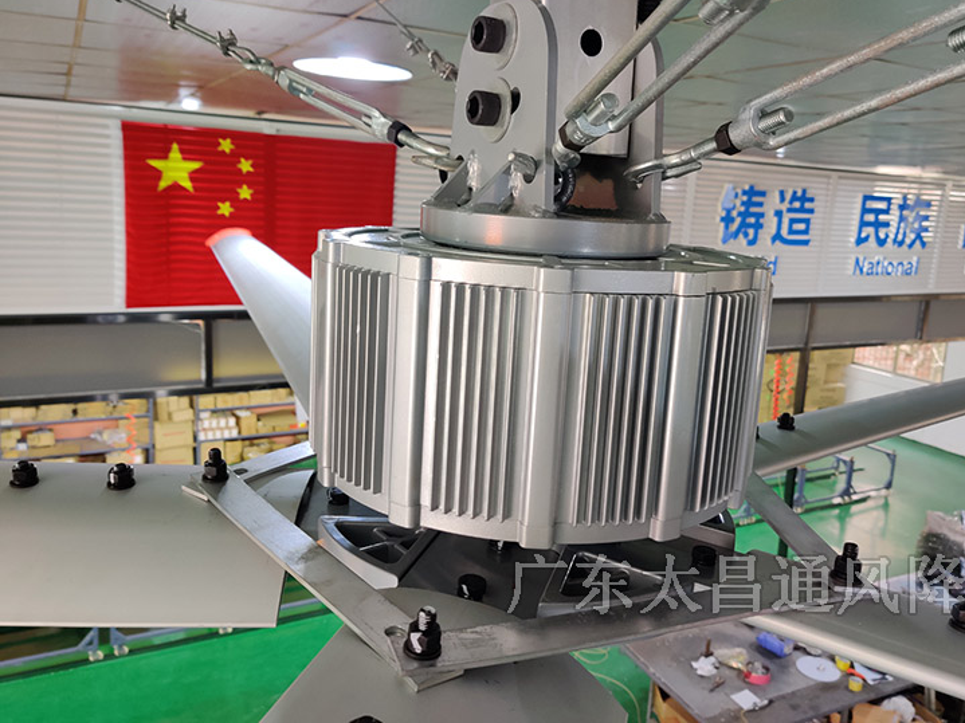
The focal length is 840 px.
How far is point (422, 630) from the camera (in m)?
0.43
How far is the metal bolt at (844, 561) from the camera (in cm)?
59.9
